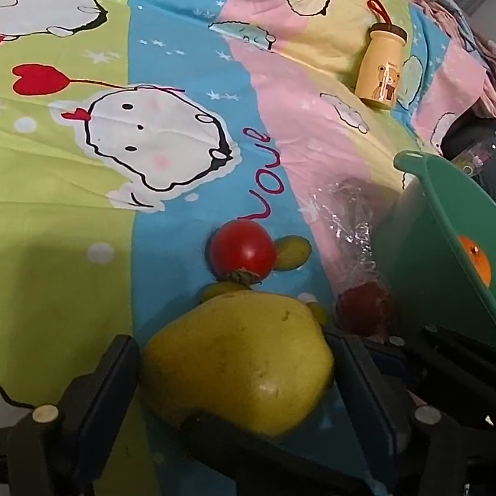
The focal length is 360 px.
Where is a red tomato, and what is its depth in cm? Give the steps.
Location: (241, 254)
Endpoints: (208, 245), (276, 257)
Size in pixels = √((276 − 208)² + (257 − 245)²) = 69 px
Physical size ≈ 3.2 cm
Depth = focal length × physical size ÷ size in pixels = 360 × 3.2 ÷ 69 = 16.7 cm
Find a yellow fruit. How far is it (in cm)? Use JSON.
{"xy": [248, 358], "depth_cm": 9.9}
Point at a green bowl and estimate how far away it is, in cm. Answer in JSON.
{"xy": [419, 254], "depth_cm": 18.3}
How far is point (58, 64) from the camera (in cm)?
20.6
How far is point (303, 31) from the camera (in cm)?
45.5
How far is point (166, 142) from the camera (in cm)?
21.2
